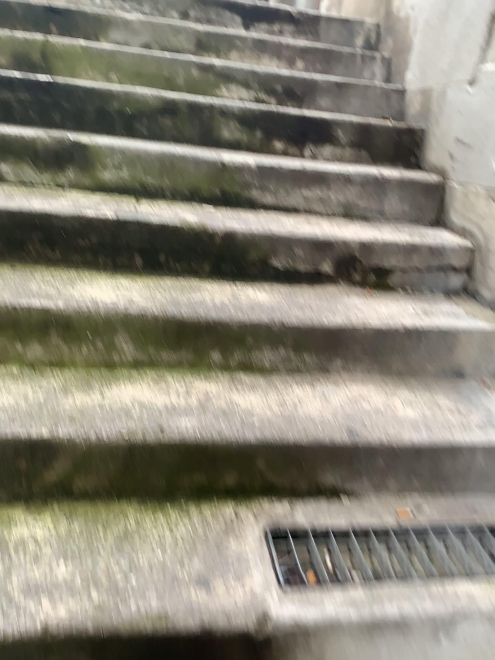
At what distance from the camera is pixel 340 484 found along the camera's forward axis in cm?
119

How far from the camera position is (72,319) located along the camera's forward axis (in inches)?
50.7

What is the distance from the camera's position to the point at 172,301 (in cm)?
138

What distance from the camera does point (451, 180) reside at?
188 cm

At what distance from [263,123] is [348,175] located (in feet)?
1.39

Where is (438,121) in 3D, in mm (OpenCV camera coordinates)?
(722, -759, 2059)

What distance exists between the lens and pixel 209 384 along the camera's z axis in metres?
1.31

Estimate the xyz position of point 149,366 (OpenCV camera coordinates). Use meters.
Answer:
(-0.24, 0.11, 1.34)

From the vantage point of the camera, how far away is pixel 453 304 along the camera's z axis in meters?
1.63

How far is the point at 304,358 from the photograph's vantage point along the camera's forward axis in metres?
1.41

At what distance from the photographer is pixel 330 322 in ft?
4.66

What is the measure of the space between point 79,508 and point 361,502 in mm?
590

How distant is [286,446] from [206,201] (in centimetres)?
93

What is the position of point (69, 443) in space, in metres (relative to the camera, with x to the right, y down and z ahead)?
(-0.35, 0.24, 1.08)

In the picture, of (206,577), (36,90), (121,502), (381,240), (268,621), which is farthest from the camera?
(36,90)

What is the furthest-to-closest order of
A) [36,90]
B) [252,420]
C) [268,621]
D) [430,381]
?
1. [36,90]
2. [430,381]
3. [252,420]
4. [268,621]

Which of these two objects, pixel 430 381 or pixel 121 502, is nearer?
pixel 121 502

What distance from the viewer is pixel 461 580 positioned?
1.03m

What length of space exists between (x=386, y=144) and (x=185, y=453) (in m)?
1.59

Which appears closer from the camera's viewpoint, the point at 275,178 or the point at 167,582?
the point at 167,582

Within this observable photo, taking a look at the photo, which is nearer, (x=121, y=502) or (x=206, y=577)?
(x=206, y=577)

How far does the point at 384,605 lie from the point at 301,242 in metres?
1.02

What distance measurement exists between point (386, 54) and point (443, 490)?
222 centimetres
